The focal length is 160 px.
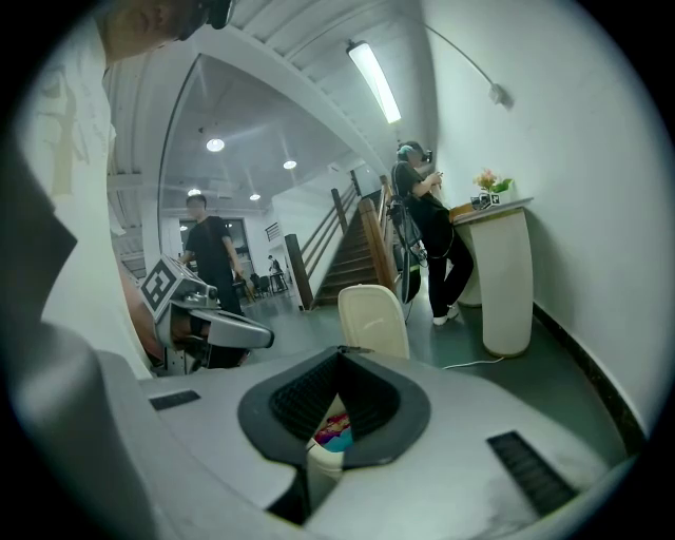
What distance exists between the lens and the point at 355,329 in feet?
1.397

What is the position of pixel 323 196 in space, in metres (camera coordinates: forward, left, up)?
(4.057, 0.374, 1.832)

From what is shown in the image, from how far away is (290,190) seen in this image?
303.5 cm

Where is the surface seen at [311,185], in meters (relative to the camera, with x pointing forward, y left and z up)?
(3.724, 0.641, 2.009)

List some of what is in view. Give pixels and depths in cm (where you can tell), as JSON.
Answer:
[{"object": "colourful rubbish", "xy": [335, 432]}, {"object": "lid", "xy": [370, 315], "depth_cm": 37.8}, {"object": "person", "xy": [430, 233], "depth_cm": 98.3}]

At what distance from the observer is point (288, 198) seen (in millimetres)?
2944

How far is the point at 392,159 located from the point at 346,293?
3906mm

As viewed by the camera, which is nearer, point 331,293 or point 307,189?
point 331,293

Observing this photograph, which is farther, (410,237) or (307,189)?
(307,189)

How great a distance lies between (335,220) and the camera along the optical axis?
4231 mm

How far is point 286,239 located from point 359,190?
3482 millimetres

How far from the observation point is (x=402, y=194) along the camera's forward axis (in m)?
1.075

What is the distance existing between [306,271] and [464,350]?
98.91 inches

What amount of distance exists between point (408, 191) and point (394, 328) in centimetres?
103.5

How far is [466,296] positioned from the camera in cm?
118.4

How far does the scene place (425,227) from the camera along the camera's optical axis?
1002 millimetres

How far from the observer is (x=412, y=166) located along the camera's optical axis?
1051mm

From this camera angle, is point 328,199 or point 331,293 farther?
point 328,199
